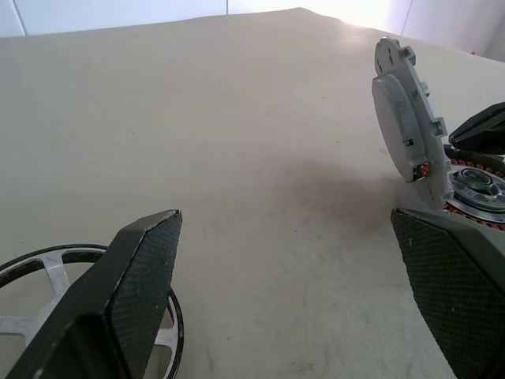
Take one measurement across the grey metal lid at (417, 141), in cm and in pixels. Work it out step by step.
Real span ≈ 10.2 cm
Edges: (378, 42), (442, 203)
Span in pixels = √((442 - 378)² + (203 - 42)²) = 173 px
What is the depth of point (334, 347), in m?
0.144
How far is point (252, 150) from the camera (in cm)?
27.3
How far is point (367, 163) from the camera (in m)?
0.265
